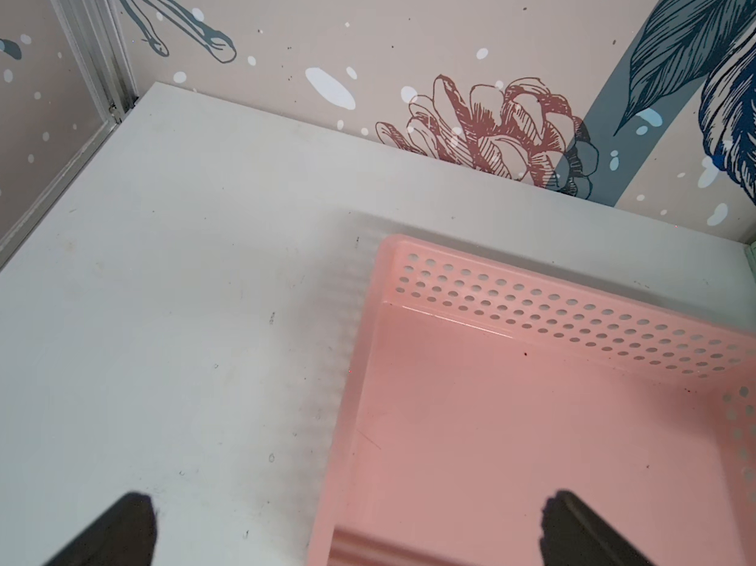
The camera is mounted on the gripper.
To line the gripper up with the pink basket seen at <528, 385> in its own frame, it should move 157 mm to the right and 155 mm down.
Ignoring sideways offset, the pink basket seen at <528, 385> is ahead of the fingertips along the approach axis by 217 mm.
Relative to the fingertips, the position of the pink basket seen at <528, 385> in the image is higher.
